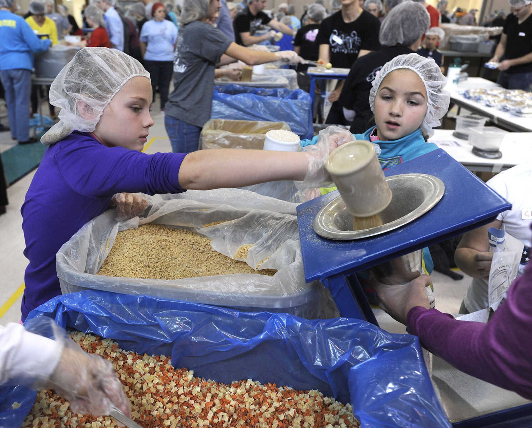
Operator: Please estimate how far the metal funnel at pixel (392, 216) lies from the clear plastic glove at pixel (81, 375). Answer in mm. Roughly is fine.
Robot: Around 615 mm.
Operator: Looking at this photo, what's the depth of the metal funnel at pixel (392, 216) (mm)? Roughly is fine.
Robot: Around 1094 mm.
